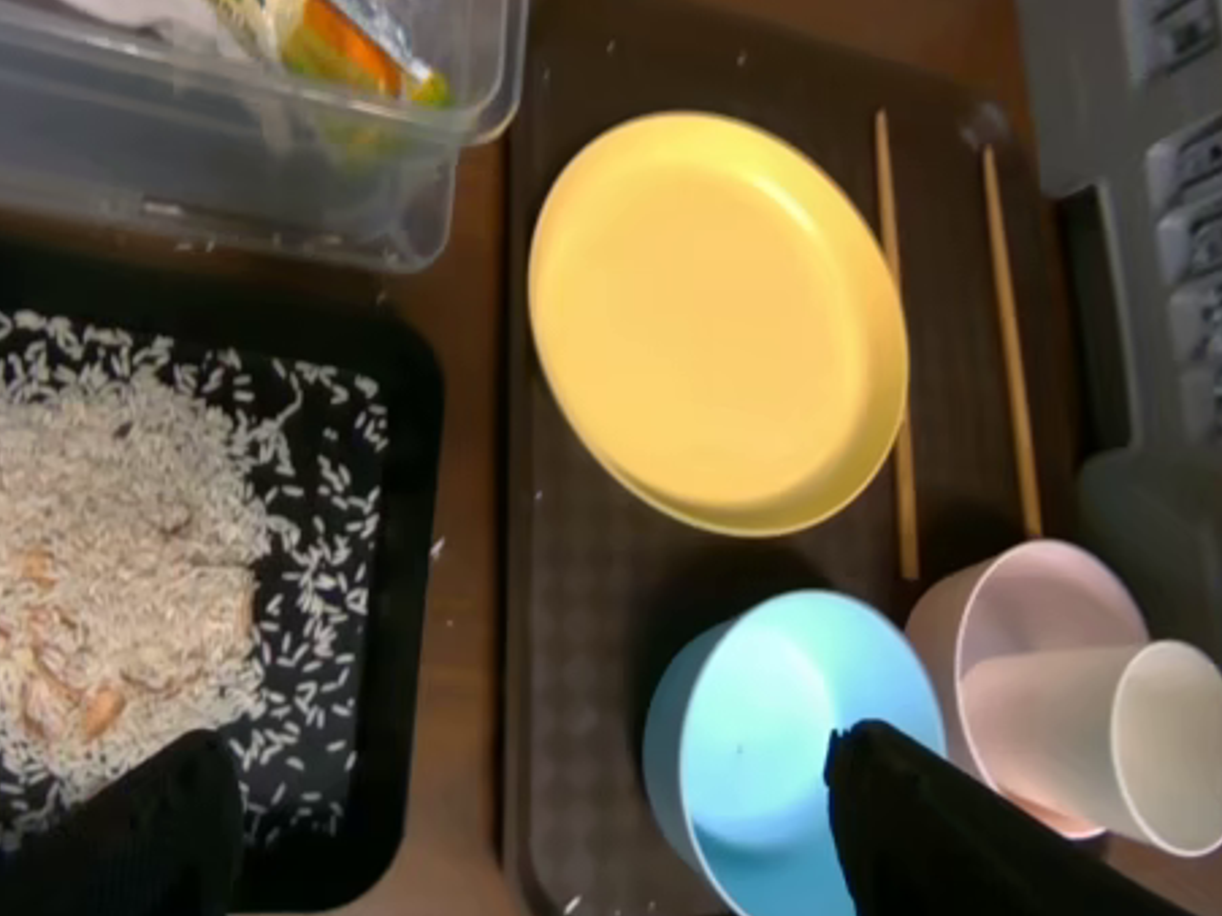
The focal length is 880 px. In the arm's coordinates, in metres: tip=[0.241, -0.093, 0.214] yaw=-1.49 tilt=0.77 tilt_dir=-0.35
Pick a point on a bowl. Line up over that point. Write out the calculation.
Bowl: at (800, 670)
Spot straight below the gripper: (270, 697)
Error right in the picture ≈ 0.209 m
Error up in the picture ≈ 0.010 m
Picture right, in the arm's axes = (cos(yaw), sin(yaw)) = (cos(-1.49), sin(-1.49)) = (0.081, -0.997)
Picture up, in the arm's axes = (-sin(yaw), cos(yaw)) = (0.997, 0.081)
Move = error right · picture right + error up · picture up = 0.209 · (0.081, -0.997) + 0.010 · (0.997, 0.081) = (0.027, -0.208) m
New position = tip + move = (0.241, -0.093) + (0.027, -0.208) = (0.268, -0.301) m
Length of the move = √(0.027² + (-0.208)²) = 0.210 m
Lined up already (within 0.02 m)? 0.210 ≥ 0.02, so no
